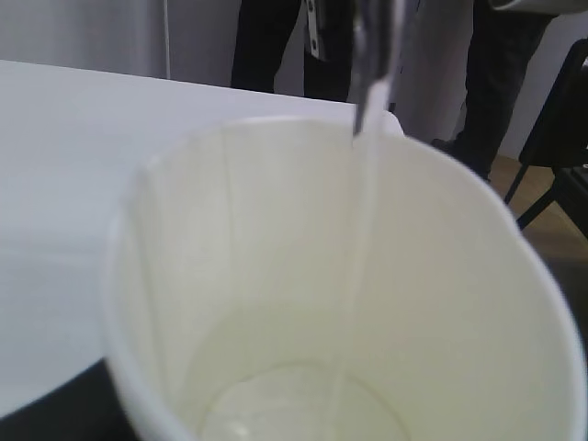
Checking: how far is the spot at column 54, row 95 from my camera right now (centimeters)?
46.3
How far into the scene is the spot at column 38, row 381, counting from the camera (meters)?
0.205
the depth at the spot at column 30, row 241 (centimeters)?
28.0
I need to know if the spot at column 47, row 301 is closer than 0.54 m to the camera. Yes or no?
yes
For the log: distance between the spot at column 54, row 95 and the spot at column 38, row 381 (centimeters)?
34.6
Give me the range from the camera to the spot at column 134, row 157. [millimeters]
381
